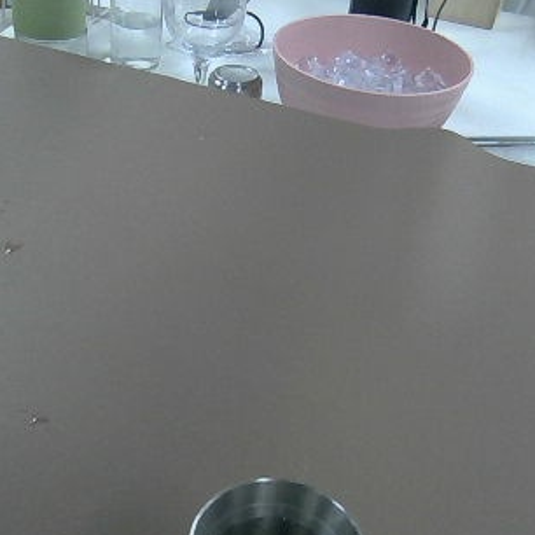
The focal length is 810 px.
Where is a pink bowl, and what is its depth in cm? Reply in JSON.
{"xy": [322, 35], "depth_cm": 85.7}
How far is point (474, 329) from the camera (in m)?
0.477
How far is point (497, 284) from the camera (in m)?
0.511
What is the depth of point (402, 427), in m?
0.413
